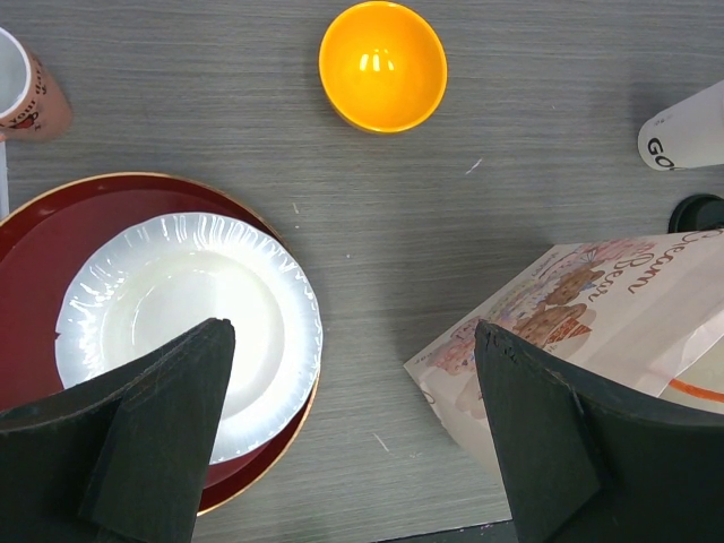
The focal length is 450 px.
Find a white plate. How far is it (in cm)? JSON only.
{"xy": [179, 270], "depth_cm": 38.1}
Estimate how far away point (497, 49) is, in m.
0.46
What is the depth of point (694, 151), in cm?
42.8
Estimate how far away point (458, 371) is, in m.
0.35
